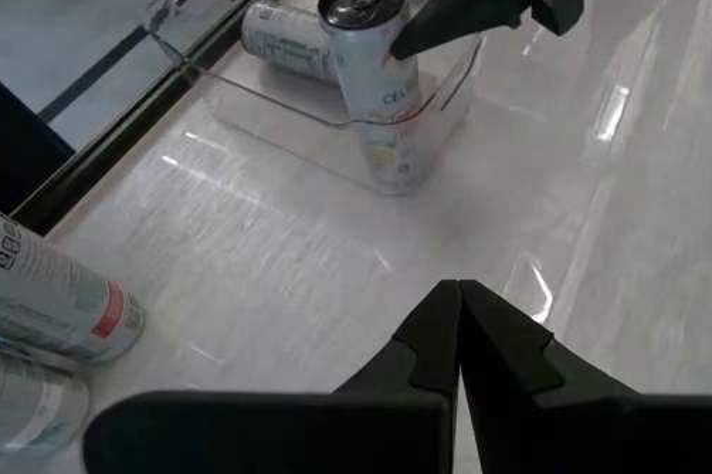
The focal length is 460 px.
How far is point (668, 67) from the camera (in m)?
0.46
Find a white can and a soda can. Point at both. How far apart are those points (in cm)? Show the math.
White can: pixel (26, 400), depth ≈ 26.7 cm
Soda can: pixel (363, 10), depth ≈ 26.0 cm
Gap in the image plane ≈ 30.1 cm
Depth gap = 26.7 - 26.0 = 0.7 cm
Distance = √(gap in the image plane² + depth gap²) = √(30.1² + 0.7²) = 30.1 cm
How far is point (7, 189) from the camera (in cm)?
85.5
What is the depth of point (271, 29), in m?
0.43
